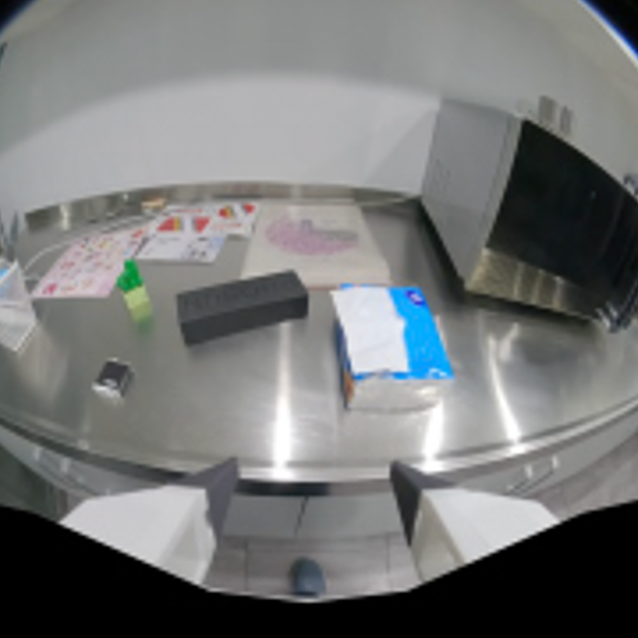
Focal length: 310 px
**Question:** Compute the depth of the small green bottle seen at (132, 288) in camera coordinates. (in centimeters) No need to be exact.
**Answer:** 37 cm, roughly.

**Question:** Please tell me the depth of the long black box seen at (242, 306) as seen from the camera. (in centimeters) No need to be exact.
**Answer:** That's 35 cm.

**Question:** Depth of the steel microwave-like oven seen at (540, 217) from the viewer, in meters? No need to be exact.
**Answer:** I'd say 0.43 m.

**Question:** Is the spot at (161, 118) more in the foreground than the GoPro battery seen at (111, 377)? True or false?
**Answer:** False.

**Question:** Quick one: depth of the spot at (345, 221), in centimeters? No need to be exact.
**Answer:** The spot at (345, 221) sits about 61 cm away.

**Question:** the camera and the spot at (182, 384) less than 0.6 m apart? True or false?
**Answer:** True.

